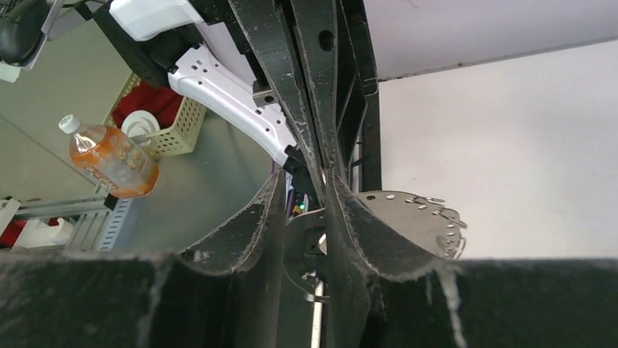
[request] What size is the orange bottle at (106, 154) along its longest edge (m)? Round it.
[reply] About 0.20 meters.
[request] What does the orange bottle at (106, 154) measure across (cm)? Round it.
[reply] Around 10 centimeters, I'd say.
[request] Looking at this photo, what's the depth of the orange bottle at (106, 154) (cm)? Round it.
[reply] It's roughly 66 centimeters from the lens.
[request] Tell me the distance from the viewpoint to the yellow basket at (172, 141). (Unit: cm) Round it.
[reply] The camera is 76 centimeters from the yellow basket at (172, 141).
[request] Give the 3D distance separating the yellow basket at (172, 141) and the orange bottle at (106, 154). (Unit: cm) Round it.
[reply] Estimated: 13 centimeters.
